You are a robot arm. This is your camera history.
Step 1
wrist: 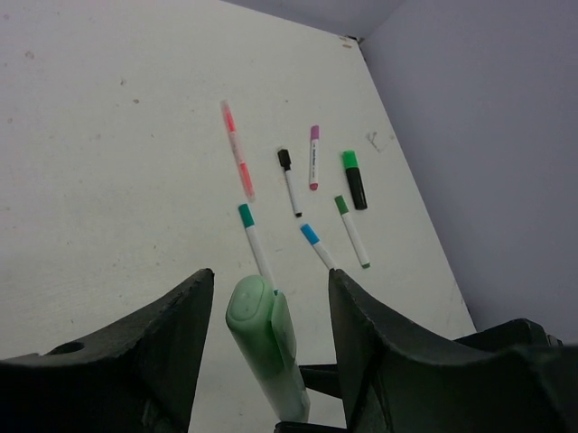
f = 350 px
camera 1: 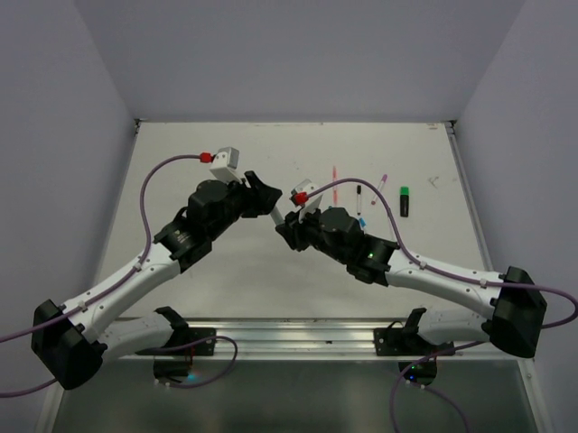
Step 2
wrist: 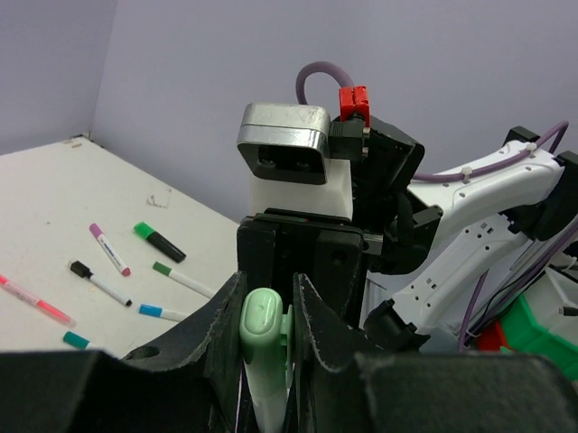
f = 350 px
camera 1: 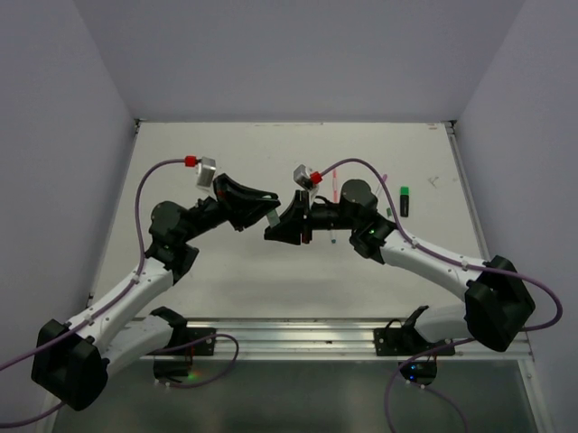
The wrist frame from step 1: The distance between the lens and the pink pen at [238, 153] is 18.9 inches.
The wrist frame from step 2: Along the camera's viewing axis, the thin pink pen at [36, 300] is 17.4 inches out.
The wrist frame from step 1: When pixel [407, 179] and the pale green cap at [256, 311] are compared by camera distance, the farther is pixel [407, 179].
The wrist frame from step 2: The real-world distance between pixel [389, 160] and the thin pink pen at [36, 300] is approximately 18.3 inches.
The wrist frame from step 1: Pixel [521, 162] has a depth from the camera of 25.0 inches.
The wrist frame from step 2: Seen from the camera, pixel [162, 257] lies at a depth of 24.2 inches.
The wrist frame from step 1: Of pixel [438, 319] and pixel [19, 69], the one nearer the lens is pixel [19, 69].
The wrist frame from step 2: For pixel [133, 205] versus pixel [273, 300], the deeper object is pixel [133, 205].
